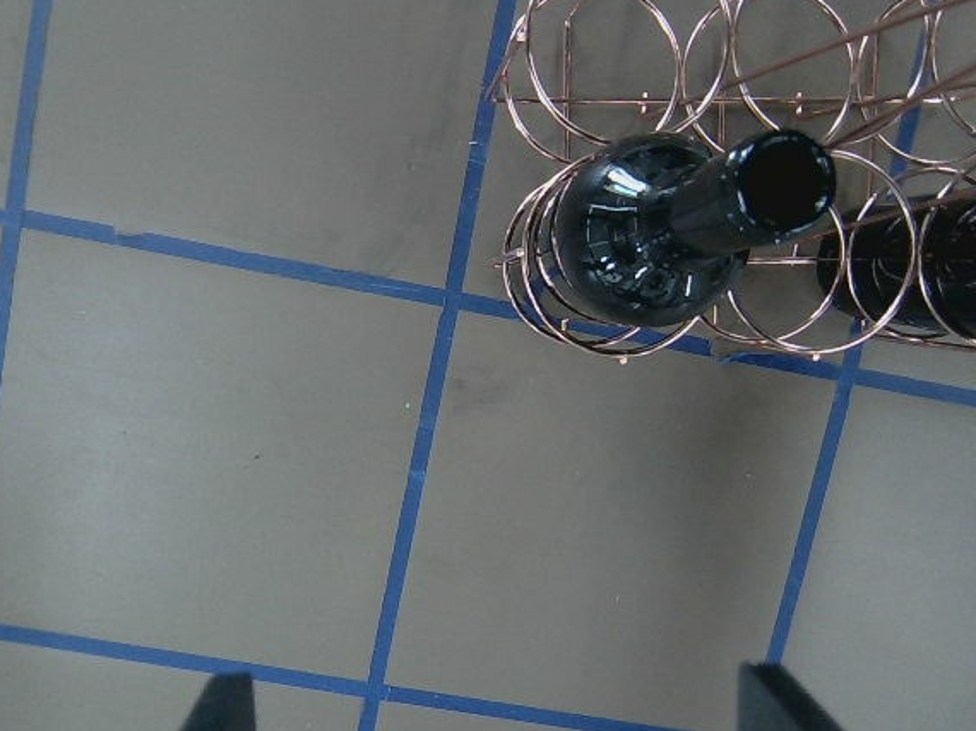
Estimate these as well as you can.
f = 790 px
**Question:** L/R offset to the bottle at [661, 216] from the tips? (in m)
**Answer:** right 0.062

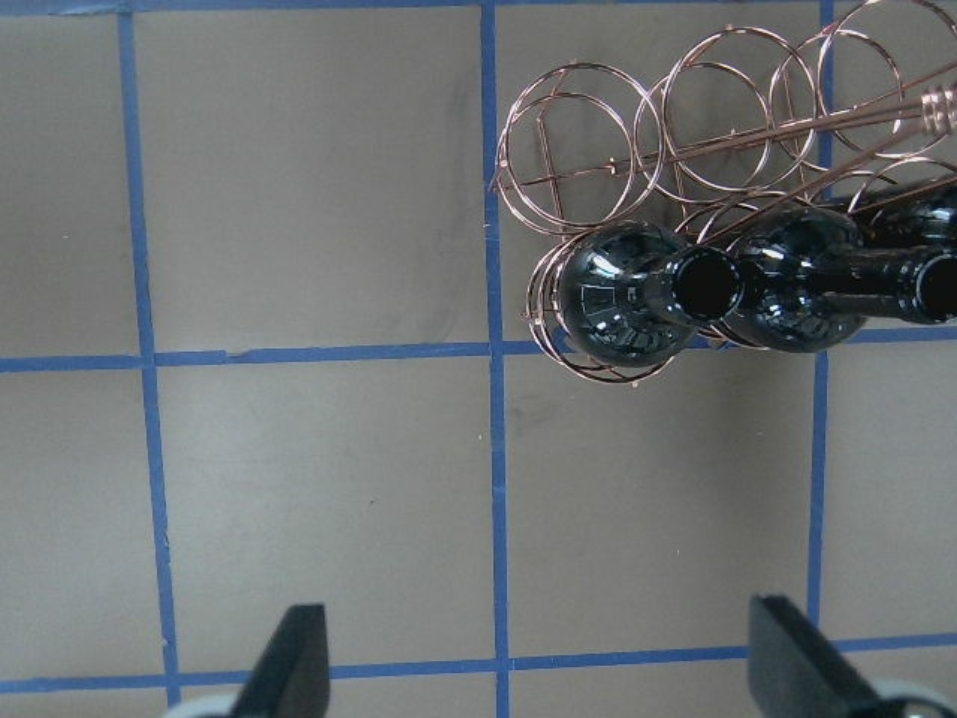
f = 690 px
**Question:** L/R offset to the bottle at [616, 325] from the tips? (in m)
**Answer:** right 0.050

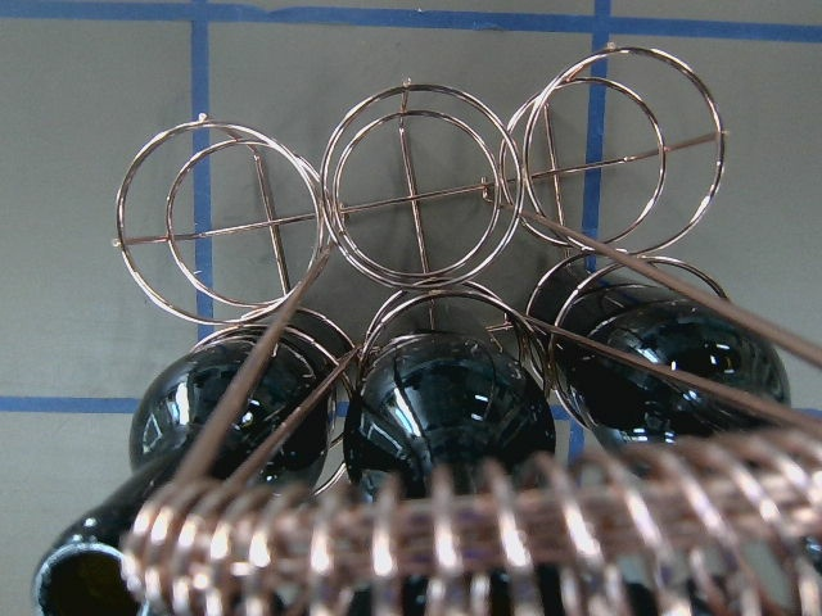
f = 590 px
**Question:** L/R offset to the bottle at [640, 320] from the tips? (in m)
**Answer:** right 0.073

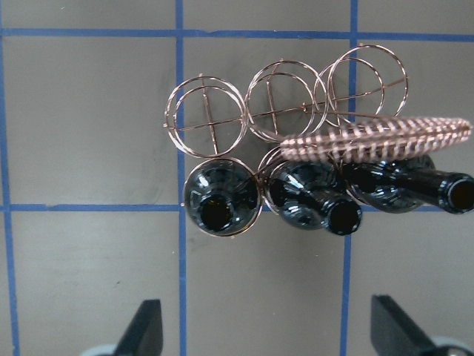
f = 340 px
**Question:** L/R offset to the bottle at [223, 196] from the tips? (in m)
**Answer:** left 0.022

